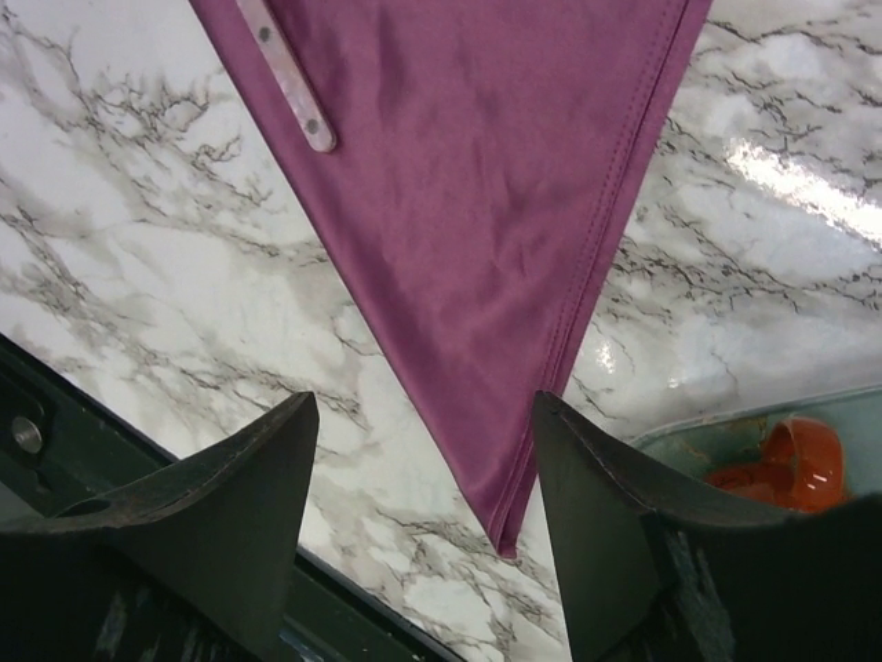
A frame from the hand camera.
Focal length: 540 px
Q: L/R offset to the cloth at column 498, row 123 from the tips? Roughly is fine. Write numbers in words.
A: Right by thirty millimetres.
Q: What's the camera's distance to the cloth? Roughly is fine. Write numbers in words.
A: Two hundred thirty millimetres.
